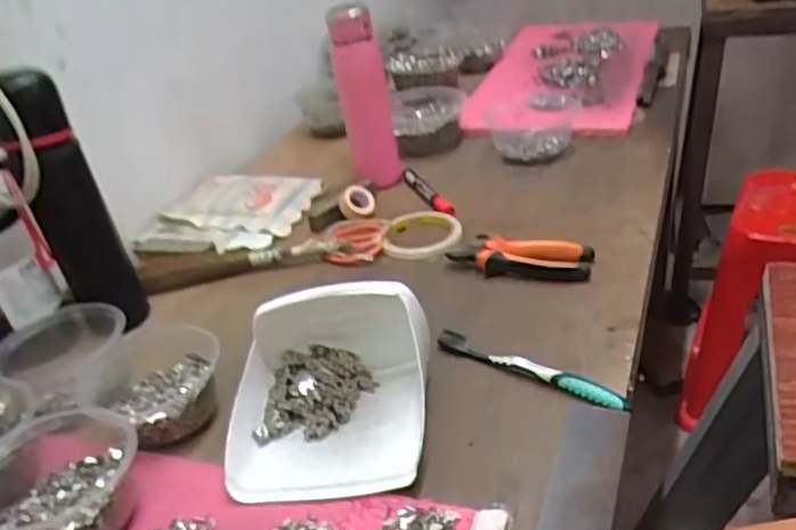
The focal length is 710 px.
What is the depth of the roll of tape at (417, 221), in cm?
84.0
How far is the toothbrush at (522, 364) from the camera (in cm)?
60.6
